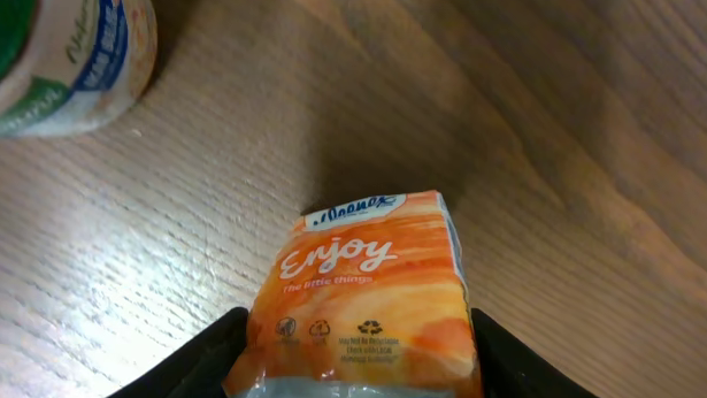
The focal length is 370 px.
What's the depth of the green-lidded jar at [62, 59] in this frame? 8 centimeters.
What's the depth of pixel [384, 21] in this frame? 13 centimeters.
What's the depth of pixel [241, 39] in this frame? 13 centimeters.
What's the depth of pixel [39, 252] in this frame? 13 centimeters.
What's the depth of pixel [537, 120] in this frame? 15 centimeters.
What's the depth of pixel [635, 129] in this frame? 16 centimeters.
